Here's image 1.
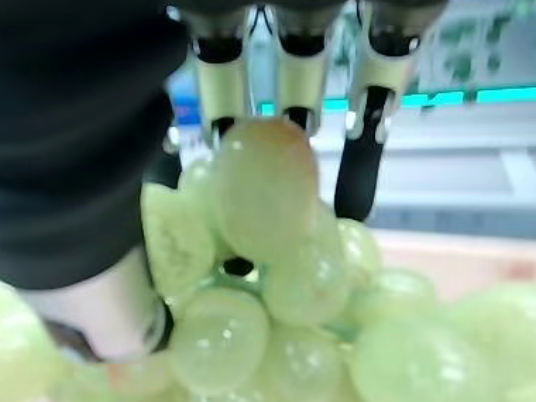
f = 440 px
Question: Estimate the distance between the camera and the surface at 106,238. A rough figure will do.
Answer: 65 mm

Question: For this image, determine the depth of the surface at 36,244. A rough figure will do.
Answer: 59 mm

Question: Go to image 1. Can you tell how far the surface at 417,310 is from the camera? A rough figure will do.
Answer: 110 mm

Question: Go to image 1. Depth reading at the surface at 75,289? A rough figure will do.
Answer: 68 mm

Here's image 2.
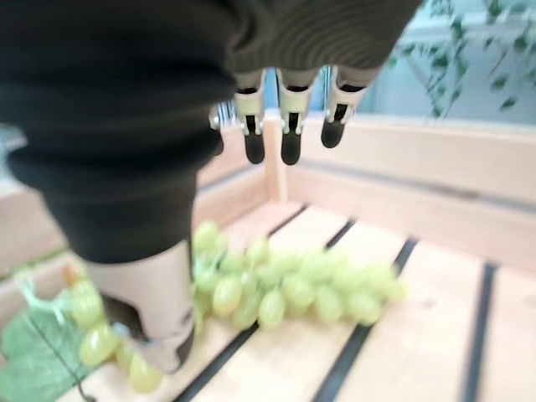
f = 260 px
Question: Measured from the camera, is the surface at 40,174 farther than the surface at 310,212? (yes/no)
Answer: no

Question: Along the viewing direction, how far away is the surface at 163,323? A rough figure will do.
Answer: 76 mm

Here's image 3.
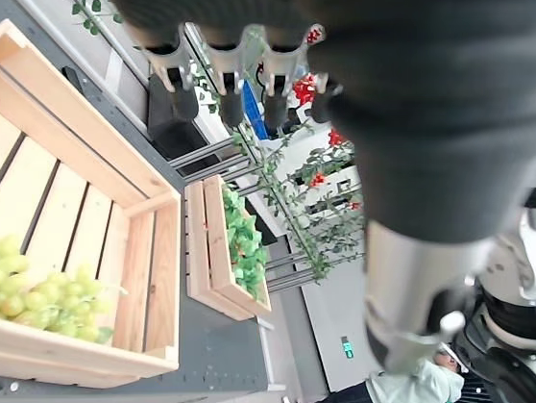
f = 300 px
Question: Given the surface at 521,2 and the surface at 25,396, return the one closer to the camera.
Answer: the surface at 521,2

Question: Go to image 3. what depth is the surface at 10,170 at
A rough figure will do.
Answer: 413 mm

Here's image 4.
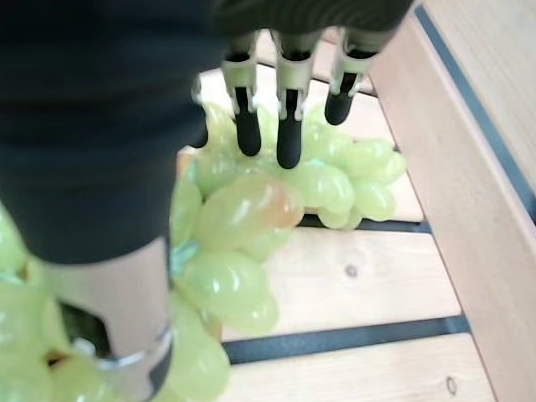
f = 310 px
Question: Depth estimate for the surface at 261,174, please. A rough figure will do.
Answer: 141 mm

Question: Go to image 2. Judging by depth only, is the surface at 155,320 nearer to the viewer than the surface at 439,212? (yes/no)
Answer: yes

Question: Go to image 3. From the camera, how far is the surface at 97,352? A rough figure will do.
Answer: 313 mm

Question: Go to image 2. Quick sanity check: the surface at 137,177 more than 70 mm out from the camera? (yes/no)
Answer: no

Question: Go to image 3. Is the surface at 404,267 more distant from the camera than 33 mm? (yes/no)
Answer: yes

